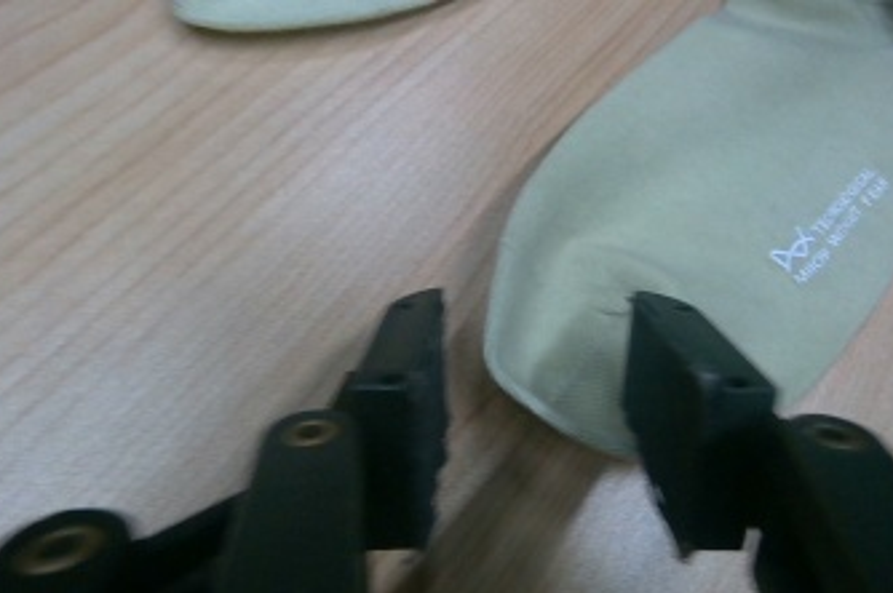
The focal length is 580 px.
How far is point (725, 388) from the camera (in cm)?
7.1
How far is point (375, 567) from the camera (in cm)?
9.8
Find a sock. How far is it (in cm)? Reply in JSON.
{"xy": [733, 193], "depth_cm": 12.7}
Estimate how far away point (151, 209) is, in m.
0.11
